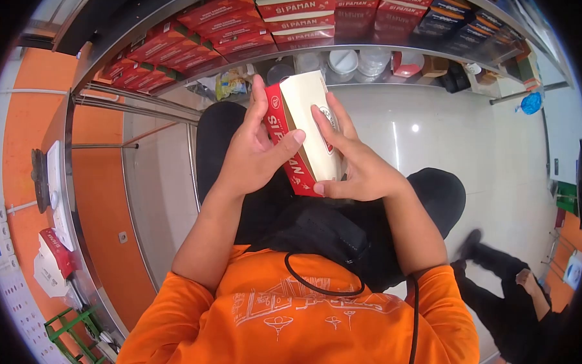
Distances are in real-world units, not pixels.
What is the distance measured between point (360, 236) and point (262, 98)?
0.292 m

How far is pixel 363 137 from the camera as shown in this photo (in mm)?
1041

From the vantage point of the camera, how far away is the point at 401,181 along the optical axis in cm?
27.2

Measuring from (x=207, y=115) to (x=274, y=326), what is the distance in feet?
1.632

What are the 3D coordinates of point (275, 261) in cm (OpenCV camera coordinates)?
(-2.6, 13.3, 31.3)

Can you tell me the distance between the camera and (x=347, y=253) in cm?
33.5

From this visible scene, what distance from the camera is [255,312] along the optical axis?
18.4 centimetres

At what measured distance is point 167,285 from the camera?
24.5 cm

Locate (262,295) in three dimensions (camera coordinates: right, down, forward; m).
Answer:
(-0.034, 0.137, 0.213)

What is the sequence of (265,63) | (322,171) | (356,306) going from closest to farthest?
(356,306)
(322,171)
(265,63)

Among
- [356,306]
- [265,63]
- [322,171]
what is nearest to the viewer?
[356,306]

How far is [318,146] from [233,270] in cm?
25.8

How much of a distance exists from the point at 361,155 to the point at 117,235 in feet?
5.633

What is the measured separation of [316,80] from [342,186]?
0.532ft

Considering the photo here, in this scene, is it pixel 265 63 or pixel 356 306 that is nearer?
pixel 356 306

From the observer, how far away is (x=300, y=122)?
0.243 meters

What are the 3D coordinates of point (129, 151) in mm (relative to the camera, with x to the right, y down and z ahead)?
(-1280, -244, 1184)

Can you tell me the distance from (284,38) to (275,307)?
0.619 meters

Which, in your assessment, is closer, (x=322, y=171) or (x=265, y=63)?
(x=322, y=171)

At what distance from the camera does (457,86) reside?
713 mm

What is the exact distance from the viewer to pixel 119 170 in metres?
1.049

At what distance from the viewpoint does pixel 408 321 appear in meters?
0.166
